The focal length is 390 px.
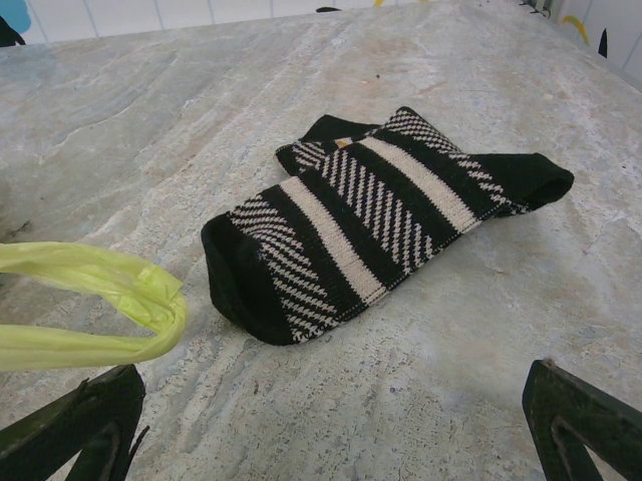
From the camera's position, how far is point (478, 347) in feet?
0.468

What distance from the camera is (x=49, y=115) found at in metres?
0.301

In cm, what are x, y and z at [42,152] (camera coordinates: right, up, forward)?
(-19.1, 6.0, 26.3)

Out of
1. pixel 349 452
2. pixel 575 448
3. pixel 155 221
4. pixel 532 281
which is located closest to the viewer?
pixel 575 448

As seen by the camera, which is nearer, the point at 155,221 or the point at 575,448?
the point at 575,448

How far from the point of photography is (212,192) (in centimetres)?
21.8

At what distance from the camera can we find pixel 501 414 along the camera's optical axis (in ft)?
0.414

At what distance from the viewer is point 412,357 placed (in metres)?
0.142

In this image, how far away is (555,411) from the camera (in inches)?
3.21

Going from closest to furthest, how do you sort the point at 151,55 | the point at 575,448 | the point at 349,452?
the point at 575,448, the point at 349,452, the point at 151,55

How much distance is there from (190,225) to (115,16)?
399 mm

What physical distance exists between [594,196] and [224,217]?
0.181 metres

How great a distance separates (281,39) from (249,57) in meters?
0.048

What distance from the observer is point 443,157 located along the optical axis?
18.1 centimetres

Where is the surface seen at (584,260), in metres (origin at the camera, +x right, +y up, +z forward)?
(0.111, -0.008, 0.167)

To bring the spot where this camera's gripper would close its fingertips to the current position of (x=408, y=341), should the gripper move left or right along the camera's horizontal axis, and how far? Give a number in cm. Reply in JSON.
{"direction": "right", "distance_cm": 2.9}

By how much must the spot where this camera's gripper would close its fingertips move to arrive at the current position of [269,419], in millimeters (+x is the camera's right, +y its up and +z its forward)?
(-21, -25, 36)

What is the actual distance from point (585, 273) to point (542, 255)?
1.8 cm

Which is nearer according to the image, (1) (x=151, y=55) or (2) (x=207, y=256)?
(2) (x=207, y=256)

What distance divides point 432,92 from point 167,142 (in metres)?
0.187

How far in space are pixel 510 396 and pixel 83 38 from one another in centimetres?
56.9

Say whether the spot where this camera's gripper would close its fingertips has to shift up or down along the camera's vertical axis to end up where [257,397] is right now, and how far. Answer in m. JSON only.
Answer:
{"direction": "down", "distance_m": 0.020}

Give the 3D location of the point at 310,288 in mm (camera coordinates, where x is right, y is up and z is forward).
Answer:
(-6, -19, 155)

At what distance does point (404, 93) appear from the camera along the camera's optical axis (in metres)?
0.281

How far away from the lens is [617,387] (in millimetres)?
129

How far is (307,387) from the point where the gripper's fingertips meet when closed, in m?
0.046

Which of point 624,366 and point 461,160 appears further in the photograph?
point 461,160
